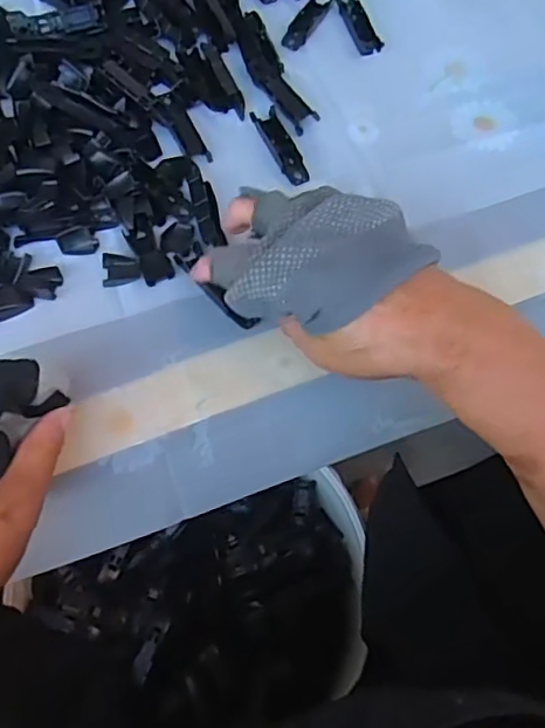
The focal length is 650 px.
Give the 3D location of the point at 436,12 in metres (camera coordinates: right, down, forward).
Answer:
(0.128, -0.273, 0.495)

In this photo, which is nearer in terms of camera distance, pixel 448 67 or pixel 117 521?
pixel 117 521

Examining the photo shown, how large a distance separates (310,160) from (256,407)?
174 mm

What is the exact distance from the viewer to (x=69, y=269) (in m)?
0.399

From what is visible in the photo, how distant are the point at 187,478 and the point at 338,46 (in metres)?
0.337

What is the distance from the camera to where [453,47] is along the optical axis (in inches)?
19.11

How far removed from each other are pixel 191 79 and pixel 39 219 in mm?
151

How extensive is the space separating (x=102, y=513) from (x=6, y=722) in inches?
5.87

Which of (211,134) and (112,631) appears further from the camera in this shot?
(112,631)

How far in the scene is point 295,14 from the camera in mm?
481

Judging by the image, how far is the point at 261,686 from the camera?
510 mm

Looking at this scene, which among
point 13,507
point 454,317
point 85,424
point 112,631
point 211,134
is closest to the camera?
point 13,507

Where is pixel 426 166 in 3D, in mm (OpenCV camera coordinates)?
(104, -133, 436)

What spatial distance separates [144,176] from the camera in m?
0.418

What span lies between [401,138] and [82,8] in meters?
0.249

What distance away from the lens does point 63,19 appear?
45.9 cm

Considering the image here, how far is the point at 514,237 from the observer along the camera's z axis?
0.418 m

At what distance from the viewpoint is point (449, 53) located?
0.484 meters

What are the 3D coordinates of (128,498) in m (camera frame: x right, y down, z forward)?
(-0.080, 0.074, 0.366)

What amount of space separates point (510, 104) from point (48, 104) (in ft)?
1.054

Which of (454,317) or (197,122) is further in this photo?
(197,122)

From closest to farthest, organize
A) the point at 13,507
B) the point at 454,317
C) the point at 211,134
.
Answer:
the point at 13,507, the point at 454,317, the point at 211,134

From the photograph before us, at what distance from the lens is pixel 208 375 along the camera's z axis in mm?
377
